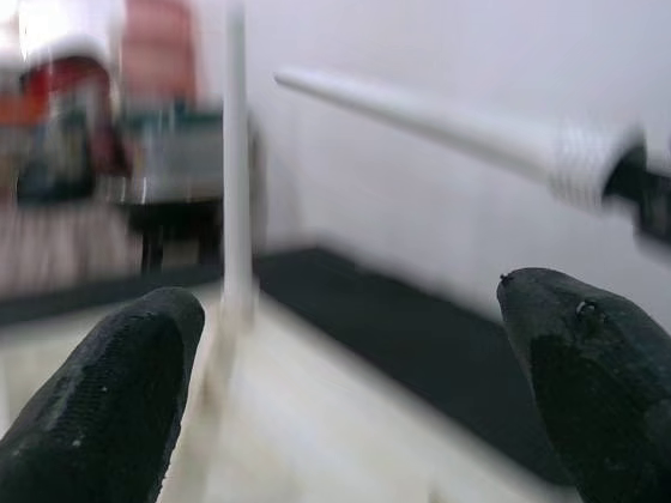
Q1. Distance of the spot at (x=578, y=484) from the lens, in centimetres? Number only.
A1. 7.7

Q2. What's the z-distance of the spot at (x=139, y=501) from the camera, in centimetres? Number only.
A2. 7.0

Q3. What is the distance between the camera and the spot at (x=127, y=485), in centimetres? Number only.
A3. 6.7

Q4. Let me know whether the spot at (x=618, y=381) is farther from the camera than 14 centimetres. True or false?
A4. False

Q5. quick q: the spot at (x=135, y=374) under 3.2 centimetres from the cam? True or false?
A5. False

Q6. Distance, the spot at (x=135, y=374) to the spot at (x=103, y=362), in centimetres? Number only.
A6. 0.5

